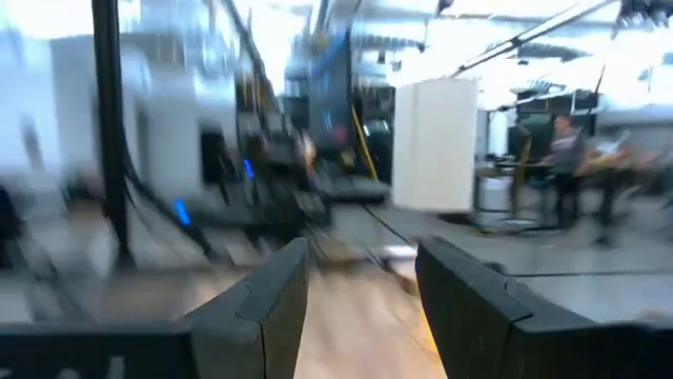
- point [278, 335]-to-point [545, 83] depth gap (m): 3.8
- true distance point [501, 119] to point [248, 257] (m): 4.0
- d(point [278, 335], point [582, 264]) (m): 3.8
